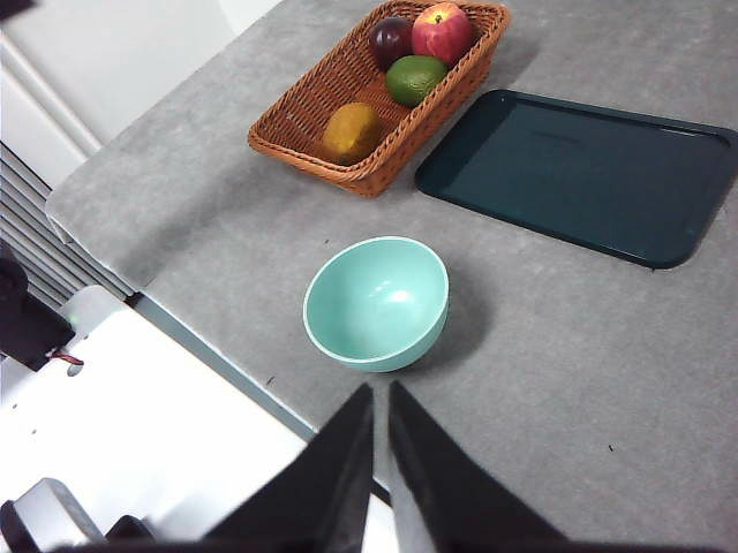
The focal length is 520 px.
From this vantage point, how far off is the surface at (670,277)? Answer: 40.5 cm
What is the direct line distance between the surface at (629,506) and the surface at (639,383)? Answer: 8.4 cm
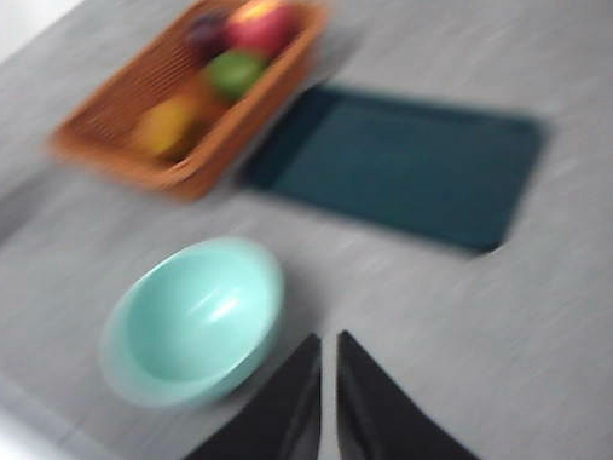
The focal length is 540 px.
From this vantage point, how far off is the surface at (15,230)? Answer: 58.6 cm
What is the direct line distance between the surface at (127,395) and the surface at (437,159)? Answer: 33.7 cm
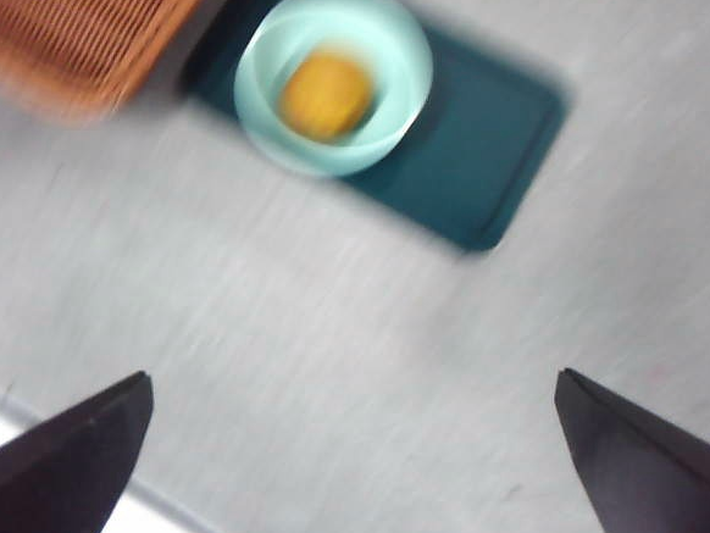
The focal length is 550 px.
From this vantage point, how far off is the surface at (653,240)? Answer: 41.4 cm
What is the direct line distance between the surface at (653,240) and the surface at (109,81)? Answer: 39.8 cm
